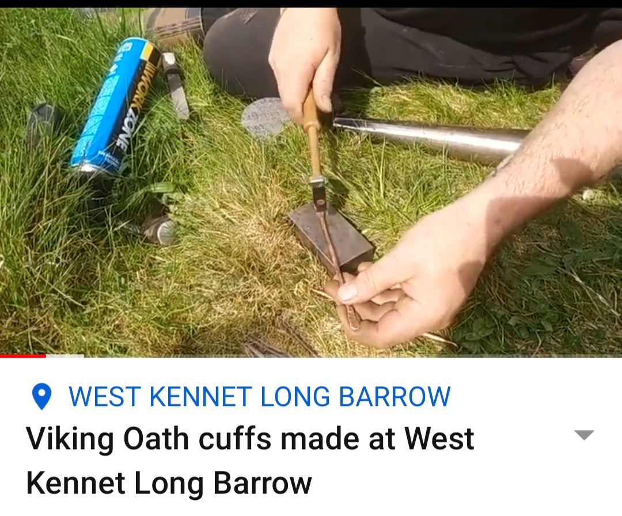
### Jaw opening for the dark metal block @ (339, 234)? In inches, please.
2.1 in

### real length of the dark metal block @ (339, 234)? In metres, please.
0.101 m

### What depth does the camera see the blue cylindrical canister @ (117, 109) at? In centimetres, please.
112.9 cm

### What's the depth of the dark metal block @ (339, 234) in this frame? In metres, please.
1.064 m

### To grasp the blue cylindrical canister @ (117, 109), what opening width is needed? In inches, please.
2.1 in

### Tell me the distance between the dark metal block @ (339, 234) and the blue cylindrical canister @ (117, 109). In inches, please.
11.8 in

